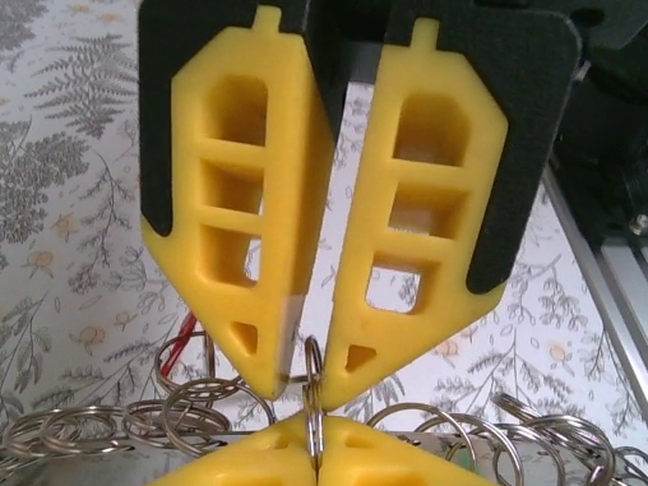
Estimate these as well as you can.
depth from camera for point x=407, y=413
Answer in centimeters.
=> 26.3 cm
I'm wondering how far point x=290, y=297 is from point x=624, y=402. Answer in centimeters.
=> 27.3 cm
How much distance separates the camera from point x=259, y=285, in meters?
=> 0.082 m
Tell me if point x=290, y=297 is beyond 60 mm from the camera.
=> Yes
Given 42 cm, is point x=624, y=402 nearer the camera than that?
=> Yes
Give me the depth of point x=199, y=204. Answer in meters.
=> 0.080 m
